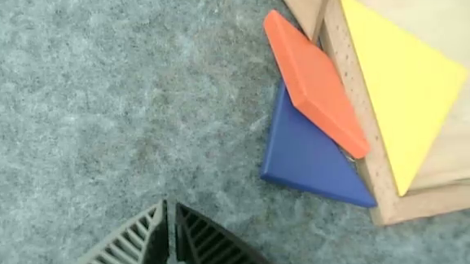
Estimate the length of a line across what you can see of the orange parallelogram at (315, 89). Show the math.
Actual size ~ 5.9 cm
Edge pixels: (283, 16), (340, 146)
Size in the image = sqrt((340 - 283)**2 + (146 - 16)**2) = 142 px
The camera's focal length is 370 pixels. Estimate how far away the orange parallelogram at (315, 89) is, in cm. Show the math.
Distance = focal length * actual size / size in the image = 370 * 5.9 / 142 = 15.4 cm
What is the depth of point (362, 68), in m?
0.153
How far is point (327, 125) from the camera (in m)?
0.141
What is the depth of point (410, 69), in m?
0.155
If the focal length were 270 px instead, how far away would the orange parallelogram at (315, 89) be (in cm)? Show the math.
Distance = focal length * actual size / size in the image = 270 * 5.9 / 142 = 11.2 cm
